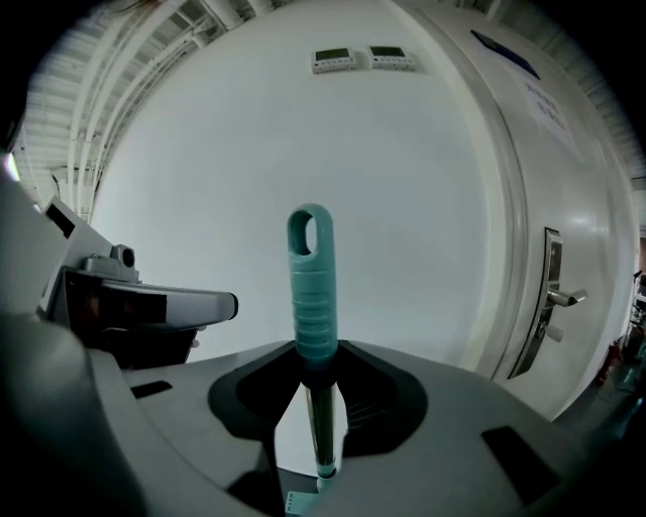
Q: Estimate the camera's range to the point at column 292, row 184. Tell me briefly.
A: Somewhere near 21.7 cm.
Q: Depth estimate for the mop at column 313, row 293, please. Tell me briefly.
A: Its depth is about 7.6 cm.
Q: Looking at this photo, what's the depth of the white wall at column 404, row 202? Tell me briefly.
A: The camera is 18.8 cm from the white wall at column 404, row 202.
